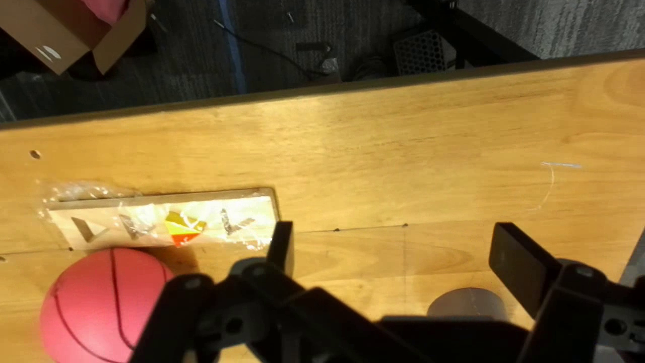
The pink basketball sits 317 mm from the camera.
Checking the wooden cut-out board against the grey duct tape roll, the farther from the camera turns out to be the grey duct tape roll.
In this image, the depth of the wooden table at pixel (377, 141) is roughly 315 mm.
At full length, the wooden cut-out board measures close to 219 mm.
